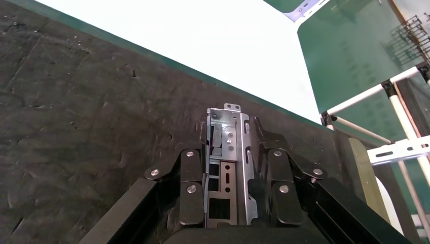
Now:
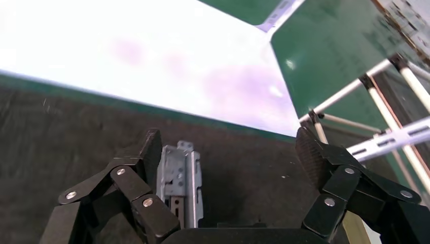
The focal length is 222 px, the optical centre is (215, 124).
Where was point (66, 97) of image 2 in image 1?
[99, 37]
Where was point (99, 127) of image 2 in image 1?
[132, 75]
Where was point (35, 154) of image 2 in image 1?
[62, 91]
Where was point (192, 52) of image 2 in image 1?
[220, 28]
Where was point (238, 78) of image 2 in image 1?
[263, 62]
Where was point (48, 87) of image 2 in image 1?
[80, 23]
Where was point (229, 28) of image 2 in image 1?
[258, 11]
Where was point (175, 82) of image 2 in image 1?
[201, 55]
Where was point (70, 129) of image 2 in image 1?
[100, 71]
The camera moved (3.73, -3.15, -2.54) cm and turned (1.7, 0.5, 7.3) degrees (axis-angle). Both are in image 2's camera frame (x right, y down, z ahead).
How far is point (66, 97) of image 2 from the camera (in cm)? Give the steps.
Match in image 1: (99, 37)
Lens distortion: small
Corrected for the turn = (99, 37) rotated by (-1.7, -0.5, -7.3) degrees = (88, 60)
Shift in y = 60 − 97 = -37 px
Pixels from centre = 60 − 124 = -64 px
Depth = (focal length × move down − pixels from centre × move ahead) / shift = (222 × (-3.15) − (-64) × (-2.54)) / (-37) = (-699.3 − 162.56) / (-37) = -861.86 / (-37) = 23.3 cm
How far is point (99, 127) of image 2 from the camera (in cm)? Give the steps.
Match in image 1: (132, 75)
Lens distortion: small
Corrected for the turn = (132, 75) rotated by (-1.7, -0.5, -7.3) degrees = (125, 93)
Shift in y = 93 − 127 = -34 px
Pixels from centre = 93 − 124 = -31 px
Depth = (focal length × move down − pixels from centre × move ahead) / shift = (222 × (-3.15) − (-31) × (-2.54)) / (-34) = (-699.3 − 78.74) / (-34) = -778.04 / (-34) = 22.9 cm
